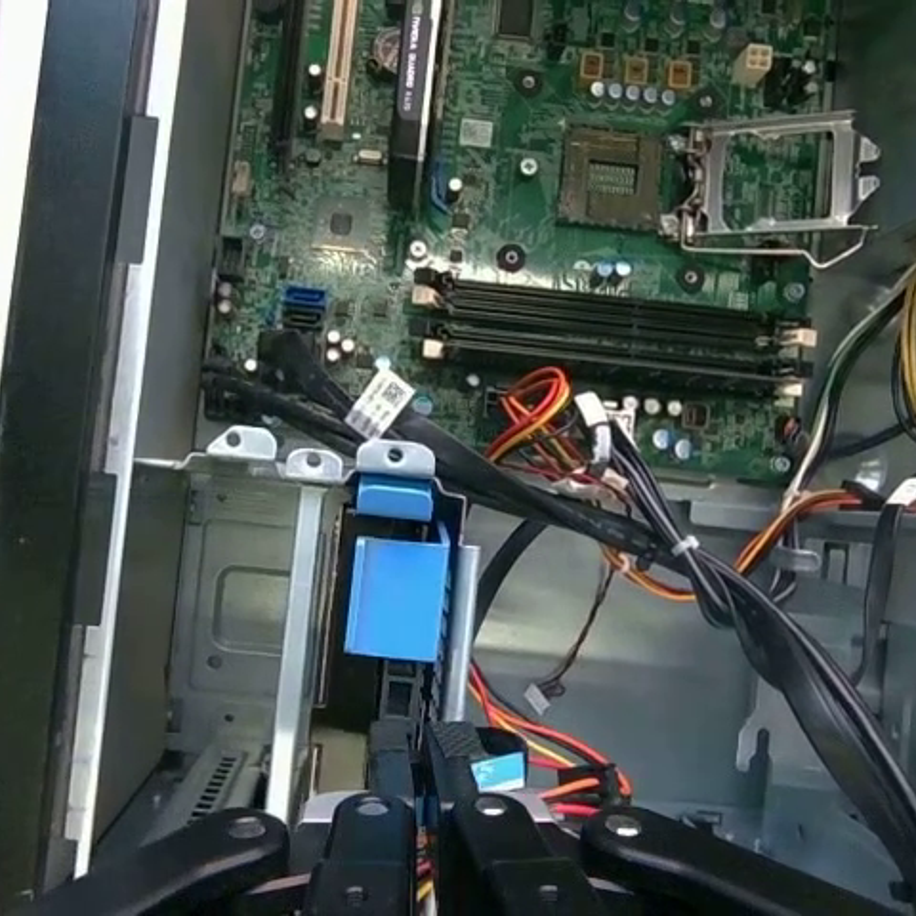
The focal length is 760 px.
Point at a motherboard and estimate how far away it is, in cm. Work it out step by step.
Location: (474, 189)
Edges: (228, 191), (807, 243)
Size in the image = √((807 - 228)² + (243 - 191)²) = 581 px
Actual size ≈ 23.6 cm
Depth = focal length × actual size / size in the image = 760 × 23.6 / 581 = 30.9 cm
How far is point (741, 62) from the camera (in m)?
0.307
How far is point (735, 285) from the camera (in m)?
0.312
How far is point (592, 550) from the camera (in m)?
0.326
